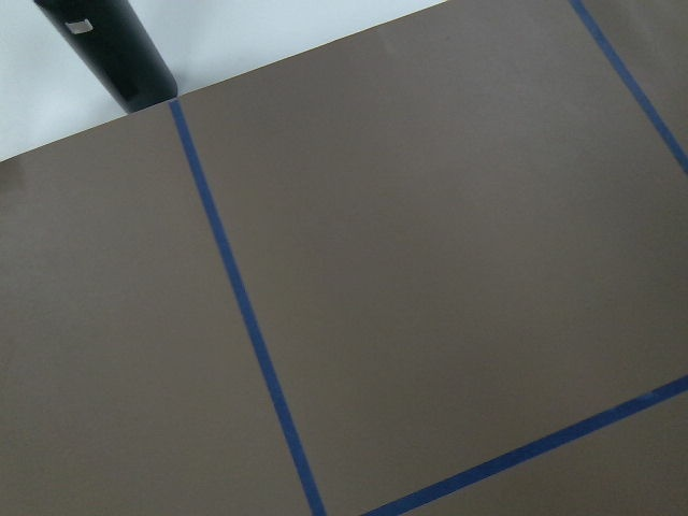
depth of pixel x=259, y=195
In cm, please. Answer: 44 cm
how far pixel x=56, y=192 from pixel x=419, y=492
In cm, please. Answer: 40 cm
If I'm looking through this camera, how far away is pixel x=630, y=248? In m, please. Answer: 0.41 m
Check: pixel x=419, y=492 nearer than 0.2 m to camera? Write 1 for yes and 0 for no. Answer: 0
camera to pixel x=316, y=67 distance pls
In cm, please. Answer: 47 cm
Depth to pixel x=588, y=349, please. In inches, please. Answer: 15 in
